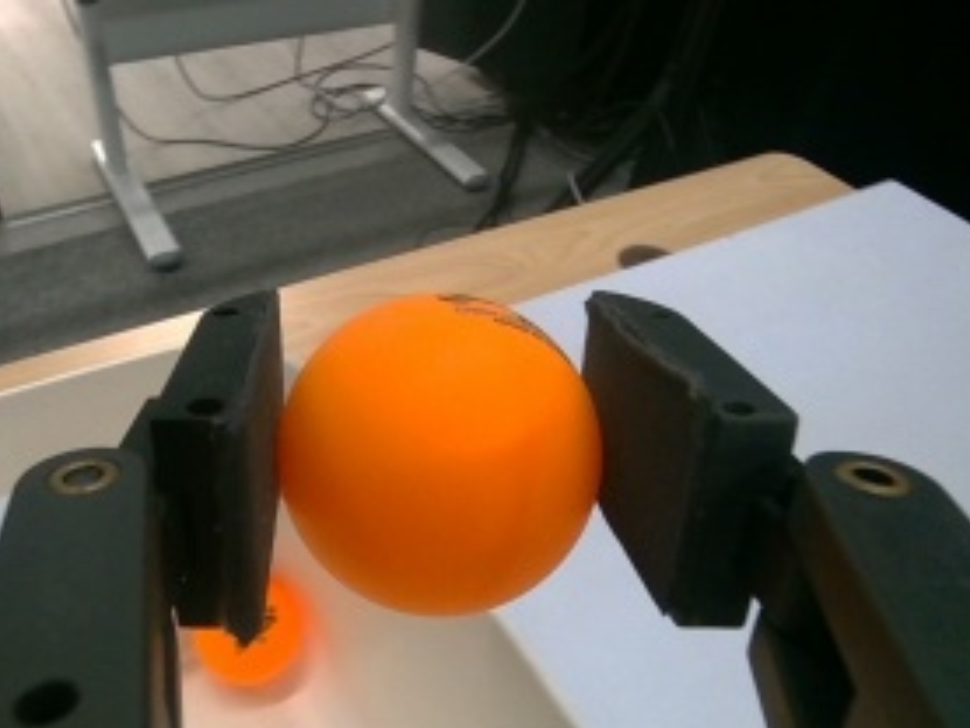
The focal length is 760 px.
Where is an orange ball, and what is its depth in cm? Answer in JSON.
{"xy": [246, 666], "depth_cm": 28.9}
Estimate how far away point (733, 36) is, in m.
1.49
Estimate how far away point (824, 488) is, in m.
0.07
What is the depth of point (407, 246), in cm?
172.4
